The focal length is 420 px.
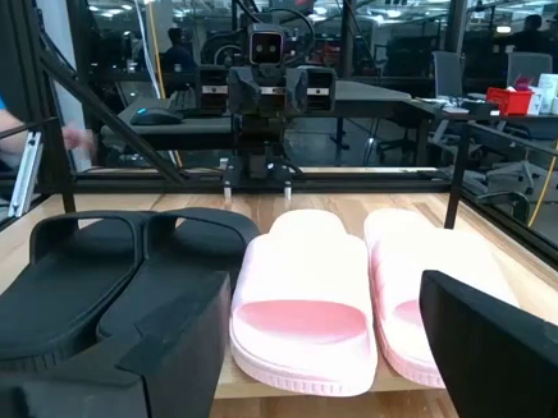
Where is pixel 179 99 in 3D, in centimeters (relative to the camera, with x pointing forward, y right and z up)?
(127.7, -30.1, 33.4)

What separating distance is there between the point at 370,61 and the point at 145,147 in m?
3.248

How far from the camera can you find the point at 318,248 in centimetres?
30.9

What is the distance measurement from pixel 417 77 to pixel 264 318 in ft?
12.379

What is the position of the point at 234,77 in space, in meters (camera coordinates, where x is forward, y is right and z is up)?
(0.559, -0.058, 0.176)

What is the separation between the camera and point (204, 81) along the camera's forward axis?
0.557 metres

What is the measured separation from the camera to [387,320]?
267 millimetres

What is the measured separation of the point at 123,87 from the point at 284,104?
3333 mm

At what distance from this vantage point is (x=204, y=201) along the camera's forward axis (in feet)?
2.350

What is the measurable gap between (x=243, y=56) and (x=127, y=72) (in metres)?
3.258

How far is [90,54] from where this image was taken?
3417mm

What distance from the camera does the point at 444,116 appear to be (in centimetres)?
240.7

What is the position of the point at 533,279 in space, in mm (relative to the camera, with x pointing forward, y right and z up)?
(479, 301, -83)

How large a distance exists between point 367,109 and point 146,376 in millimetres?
1106

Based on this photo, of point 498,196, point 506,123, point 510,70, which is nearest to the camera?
point 498,196

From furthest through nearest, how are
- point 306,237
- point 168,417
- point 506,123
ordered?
point 506,123
point 306,237
point 168,417

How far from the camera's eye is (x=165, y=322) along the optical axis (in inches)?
2.91

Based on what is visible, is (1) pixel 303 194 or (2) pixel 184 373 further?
(1) pixel 303 194

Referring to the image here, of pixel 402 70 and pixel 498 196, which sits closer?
pixel 498 196

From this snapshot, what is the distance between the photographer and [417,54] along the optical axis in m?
3.554

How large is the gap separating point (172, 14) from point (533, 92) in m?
2.588

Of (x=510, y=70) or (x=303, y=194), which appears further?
(x=510, y=70)

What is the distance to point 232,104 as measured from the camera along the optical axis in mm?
574
